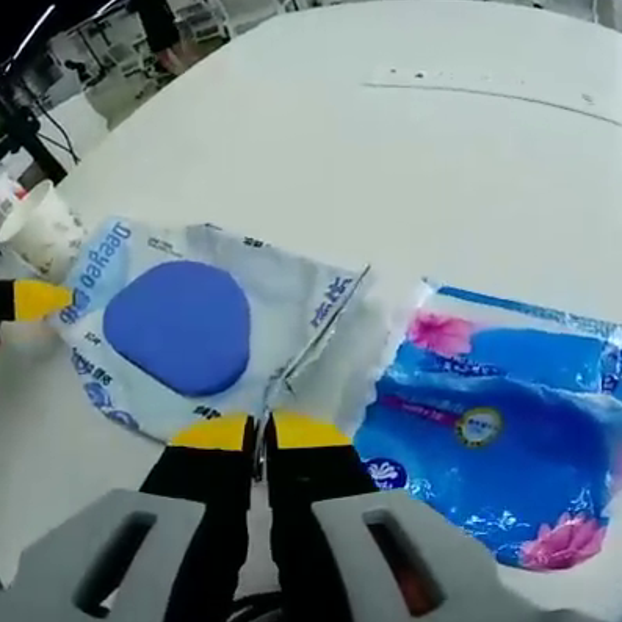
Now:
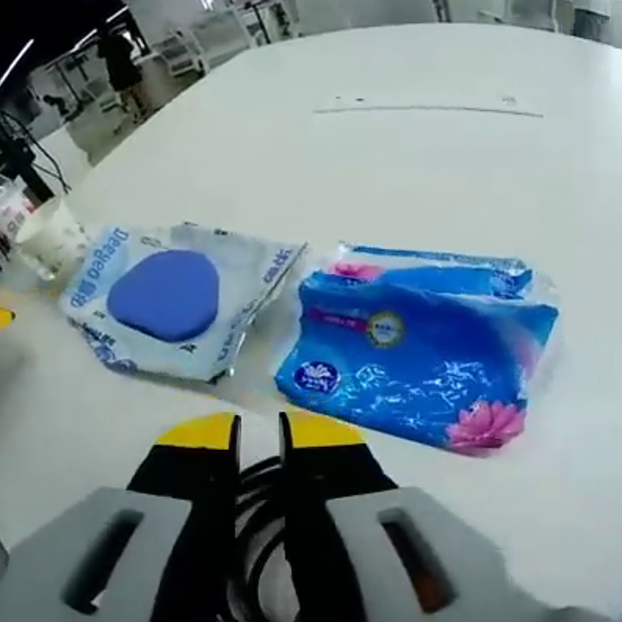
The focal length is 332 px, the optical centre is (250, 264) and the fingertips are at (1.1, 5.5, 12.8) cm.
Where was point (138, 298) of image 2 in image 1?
[141, 323]
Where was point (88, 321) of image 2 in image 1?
[79, 346]
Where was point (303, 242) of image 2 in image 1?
[364, 266]
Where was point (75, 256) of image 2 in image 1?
[68, 255]
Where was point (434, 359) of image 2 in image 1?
[529, 467]
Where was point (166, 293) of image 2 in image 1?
[179, 323]
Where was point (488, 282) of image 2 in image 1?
[597, 361]
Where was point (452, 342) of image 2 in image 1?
[552, 447]
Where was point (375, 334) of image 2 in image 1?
[465, 431]
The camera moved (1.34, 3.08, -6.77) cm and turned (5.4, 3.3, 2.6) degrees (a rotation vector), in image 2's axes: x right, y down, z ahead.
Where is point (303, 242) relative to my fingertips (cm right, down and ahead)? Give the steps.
In image 1: (364, 266)
Lens distortion: small
Without the rotation = (364, 266) rotated by (-5.4, -3.3, -2.6) degrees = (344, 292)
Disparity in y = 292 − 242 = 50 px
Pixels from centre = 292 − 264 = 28 px
Depth = (focal length × move down − pixels from centre × move ahead) ÷ disparity = (332 × 3.08 − 28 × (-6.77)) ÷ 50 = (1022.56 − (-189.56)) ÷ 50 = 1212.12 ÷ 50 = 24.2 cm
Right of the camera = (x − centre x) × depth ÷ focal length = (303 − 250) × 24.2 ÷ 332 = 3.9 cm
Down from the camera = (y − centre y) × depth ÷ focal length = (242 − 264) × 24.2 ÷ 332 = -1.6 cm
From the fingertips = (right, down, depth) − fingertips = (3.9, -1.6, 24.2) − (1.1, 5.5, 12.8) = (2.8, -7.1, 11.4) cm
Between the fingers? no
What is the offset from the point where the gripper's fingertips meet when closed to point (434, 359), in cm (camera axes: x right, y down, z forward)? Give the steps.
In image 1: (529, 467)
Lens distortion: too large to triangulate
Depth ≈ 13.9 cm
Right of the camera ≈ 9.0 cm
Down from the camera ≈ 4.6 cm
From the fingertips = (right, down, depth) − fingertips = (9.0, 4.6, 13.9) − (1.1, 5.5, 12.8) = (7.9, -0.9, 1.1) cm
Between the fingers? no
